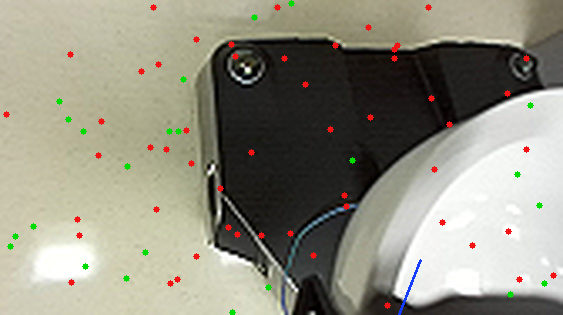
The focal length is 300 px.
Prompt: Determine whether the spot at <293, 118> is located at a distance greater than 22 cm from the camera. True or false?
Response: true

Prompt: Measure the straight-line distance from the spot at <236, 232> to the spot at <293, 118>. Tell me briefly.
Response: Around 18.9 cm.

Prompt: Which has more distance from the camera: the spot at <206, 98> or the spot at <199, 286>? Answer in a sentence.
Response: The spot at <199, 286> is more distant.

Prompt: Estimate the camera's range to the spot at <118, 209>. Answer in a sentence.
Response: It's about 68.6 cm away.

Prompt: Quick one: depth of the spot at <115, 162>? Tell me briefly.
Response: Somewhere near 69.5 cm.

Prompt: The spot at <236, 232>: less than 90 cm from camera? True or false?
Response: true

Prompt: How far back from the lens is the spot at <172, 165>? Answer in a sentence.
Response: I'd say 71.5 cm.

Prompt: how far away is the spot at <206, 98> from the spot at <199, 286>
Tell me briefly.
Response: About 44.5 cm, straight-line.

